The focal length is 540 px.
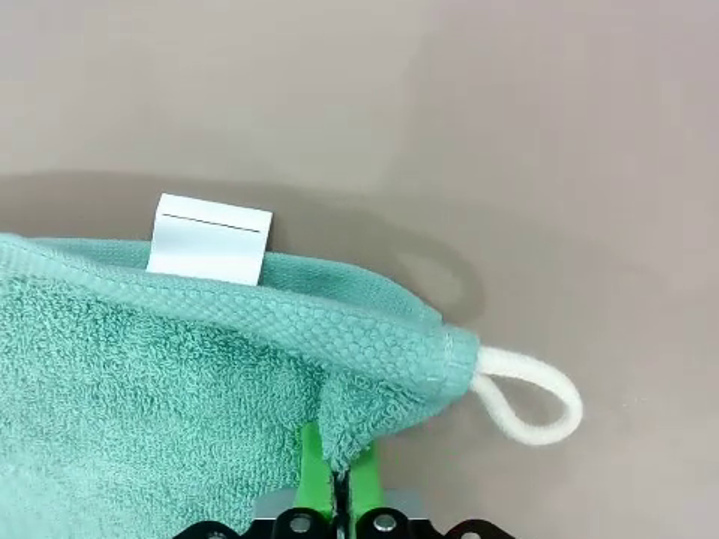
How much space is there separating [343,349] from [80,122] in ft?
0.307

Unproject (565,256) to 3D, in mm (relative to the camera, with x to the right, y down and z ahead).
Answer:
(55, -4, 139)

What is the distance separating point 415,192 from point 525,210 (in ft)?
0.095

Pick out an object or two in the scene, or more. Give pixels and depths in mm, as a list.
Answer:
- white tag (211, 237): 135 mm

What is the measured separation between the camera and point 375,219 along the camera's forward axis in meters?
0.137

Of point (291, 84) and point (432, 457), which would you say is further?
point (432, 457)

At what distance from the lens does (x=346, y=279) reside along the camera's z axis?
0.135 m

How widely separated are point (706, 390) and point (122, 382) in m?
0.179

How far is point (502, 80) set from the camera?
0.127 m

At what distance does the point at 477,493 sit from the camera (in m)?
0.161

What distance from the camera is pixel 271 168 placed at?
13.4 centimetres

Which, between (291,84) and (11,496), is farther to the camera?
(11,496)

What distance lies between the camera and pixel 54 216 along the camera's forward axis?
0.452 feet

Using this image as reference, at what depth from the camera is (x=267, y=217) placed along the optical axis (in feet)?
0.444

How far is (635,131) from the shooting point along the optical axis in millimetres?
129

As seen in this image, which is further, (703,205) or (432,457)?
(432,457)

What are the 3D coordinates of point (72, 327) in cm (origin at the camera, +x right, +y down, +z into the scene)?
(-7.5, 1.4, 12.9)

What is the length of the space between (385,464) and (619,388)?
2.98 inches
